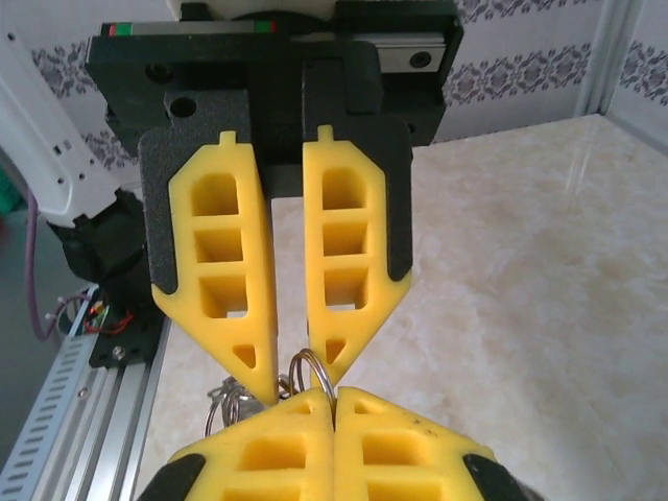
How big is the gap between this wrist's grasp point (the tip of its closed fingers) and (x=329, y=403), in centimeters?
1.3

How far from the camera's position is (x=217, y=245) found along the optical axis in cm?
10.1

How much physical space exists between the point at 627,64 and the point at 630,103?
0.065 m

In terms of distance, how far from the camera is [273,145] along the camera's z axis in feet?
0.427

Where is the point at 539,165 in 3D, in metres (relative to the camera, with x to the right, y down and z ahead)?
(0.311, -0.136, 0.619)

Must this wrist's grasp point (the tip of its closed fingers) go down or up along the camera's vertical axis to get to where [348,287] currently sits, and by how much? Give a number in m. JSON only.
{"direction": "up", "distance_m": 0.027}

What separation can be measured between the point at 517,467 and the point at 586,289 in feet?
0.702

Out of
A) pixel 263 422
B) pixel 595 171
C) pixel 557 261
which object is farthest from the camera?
pixel 595 171

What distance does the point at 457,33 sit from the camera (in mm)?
112

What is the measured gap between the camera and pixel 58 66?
0.607 meters

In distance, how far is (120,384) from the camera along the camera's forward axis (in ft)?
1.406

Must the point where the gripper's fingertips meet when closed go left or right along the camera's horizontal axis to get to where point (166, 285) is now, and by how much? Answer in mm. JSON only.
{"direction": "left", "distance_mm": 39}

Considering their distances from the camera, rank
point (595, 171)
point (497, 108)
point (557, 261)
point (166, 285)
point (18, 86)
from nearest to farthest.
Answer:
point (166, 285)
point (18, 86)
point (557, 261)
point (595, 171)
point (497, 108)

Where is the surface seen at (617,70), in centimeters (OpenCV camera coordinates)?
(49.0, -31.9, 70.3)

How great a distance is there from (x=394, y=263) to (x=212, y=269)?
0.140 ft

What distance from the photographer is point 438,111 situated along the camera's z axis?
13.0cm

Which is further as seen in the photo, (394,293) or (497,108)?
(497,108)

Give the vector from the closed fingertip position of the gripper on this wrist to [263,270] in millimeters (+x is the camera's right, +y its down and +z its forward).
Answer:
(-17, -32, 5)

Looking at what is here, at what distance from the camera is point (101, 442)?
1.248 ft

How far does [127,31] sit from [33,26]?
25.75 inches

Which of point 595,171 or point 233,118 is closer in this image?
point 233,118

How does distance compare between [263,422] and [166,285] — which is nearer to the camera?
[263,422]

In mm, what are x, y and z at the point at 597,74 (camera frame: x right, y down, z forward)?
(468, -321, 723)

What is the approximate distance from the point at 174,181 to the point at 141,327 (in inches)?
16.90

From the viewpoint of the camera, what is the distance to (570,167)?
1.985ft

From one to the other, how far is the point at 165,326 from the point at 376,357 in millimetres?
249

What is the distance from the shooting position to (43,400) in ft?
1.382
